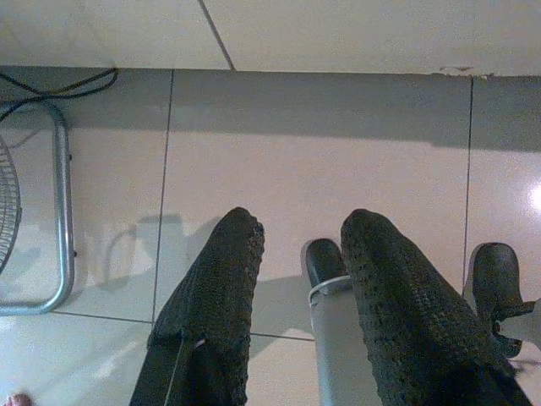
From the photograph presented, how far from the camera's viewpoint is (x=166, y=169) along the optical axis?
0.703 m

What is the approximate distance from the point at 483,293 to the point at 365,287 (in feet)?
2.067

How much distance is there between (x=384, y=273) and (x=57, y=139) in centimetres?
80.2

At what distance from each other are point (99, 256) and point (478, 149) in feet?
2.537

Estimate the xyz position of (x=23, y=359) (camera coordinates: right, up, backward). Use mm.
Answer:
(-531, -336, -731)

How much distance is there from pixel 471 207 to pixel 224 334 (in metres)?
0.676

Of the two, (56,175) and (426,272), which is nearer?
(426,272)

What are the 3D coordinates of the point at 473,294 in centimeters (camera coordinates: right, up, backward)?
(35.9, -16.5, -60.9)

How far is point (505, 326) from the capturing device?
1.788 feet

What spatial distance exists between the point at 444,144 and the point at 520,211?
0.180 meters

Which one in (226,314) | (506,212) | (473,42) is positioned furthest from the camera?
(506,212)

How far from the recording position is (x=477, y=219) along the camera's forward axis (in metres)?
0.624

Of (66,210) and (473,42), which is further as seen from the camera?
(66,210)

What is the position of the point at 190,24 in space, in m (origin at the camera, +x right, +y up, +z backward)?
(-0.115, 0.252, -0.483)

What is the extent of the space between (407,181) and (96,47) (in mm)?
601

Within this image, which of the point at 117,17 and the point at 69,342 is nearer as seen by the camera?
the point at 117,17

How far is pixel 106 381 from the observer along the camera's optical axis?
2.322 ft

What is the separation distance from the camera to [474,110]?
2.078 ft

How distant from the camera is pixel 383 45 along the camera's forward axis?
0.497 m

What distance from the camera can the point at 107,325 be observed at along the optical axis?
0.708m

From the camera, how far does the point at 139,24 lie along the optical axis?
1.623 ft

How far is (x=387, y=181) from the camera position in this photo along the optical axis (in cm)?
64.9

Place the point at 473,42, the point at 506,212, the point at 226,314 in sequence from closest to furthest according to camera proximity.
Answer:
the point at 226,314 < the point at 473,42 < the point at 506,212
